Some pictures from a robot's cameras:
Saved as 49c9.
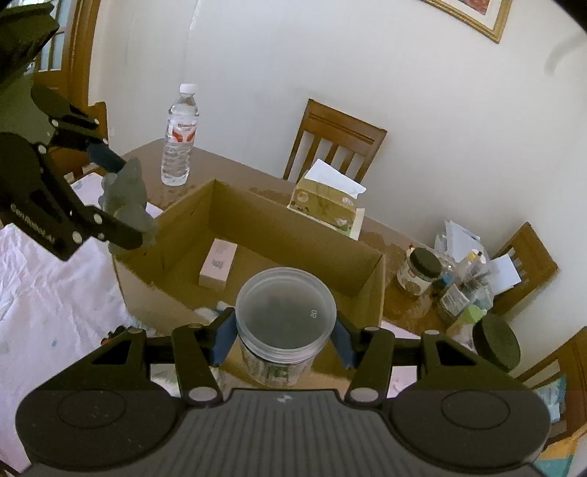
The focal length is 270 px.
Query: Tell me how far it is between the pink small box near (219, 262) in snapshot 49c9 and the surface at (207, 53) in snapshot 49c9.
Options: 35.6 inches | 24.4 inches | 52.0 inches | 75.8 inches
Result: 52.0 inches
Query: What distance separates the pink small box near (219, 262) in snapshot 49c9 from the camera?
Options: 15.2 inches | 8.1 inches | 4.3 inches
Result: 15.2 inches
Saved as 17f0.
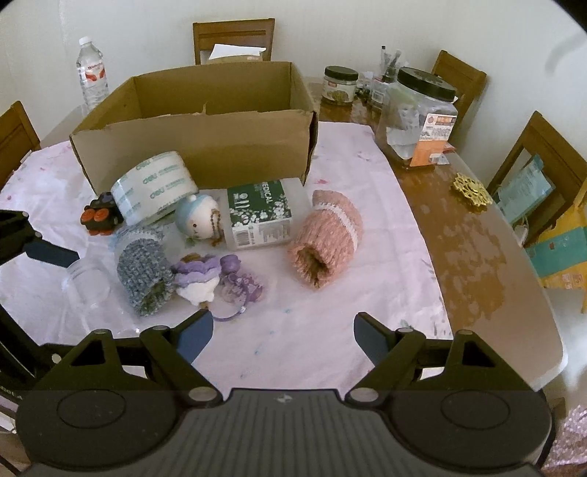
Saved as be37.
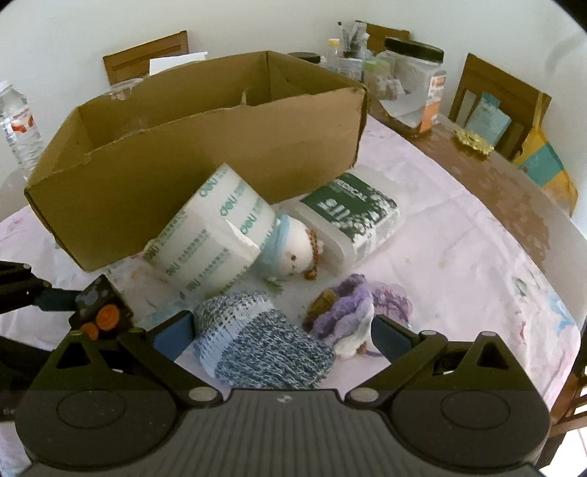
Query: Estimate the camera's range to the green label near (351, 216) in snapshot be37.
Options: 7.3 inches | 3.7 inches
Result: 7.3 inches
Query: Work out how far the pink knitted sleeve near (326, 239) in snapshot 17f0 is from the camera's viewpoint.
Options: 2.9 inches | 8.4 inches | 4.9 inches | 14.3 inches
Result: 8.4 inches
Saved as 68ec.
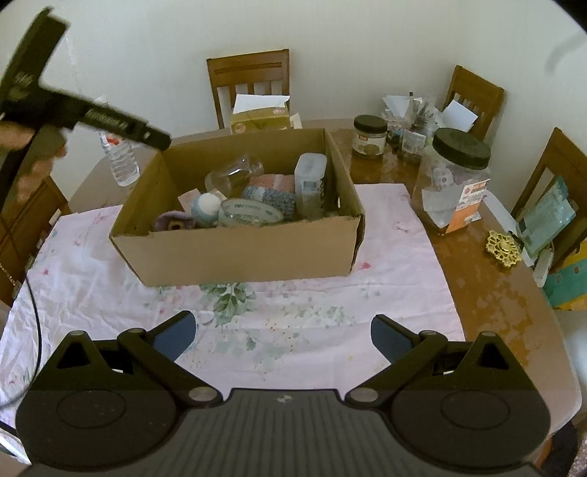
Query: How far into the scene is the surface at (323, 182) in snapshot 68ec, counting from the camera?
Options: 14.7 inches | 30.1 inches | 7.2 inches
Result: 14.7 inches
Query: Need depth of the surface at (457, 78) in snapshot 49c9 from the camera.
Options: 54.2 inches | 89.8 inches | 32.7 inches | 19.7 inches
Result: 32.7 inches
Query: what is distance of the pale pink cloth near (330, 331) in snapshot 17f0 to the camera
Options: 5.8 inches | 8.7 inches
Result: 8.7 inches
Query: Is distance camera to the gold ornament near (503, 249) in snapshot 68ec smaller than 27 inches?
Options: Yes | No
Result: Yes
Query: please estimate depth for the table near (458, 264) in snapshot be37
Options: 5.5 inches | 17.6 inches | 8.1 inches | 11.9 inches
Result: 8.1 inches
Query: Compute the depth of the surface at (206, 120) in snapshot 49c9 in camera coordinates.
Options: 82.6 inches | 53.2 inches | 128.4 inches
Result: 53.2 inches
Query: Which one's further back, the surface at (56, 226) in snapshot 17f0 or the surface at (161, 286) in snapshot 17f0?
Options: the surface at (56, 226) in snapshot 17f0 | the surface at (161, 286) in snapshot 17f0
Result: the surface at (56, 226) in snapshot 17f0
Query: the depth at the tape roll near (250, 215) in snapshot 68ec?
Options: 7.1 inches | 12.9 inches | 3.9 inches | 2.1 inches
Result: 12.9 inches
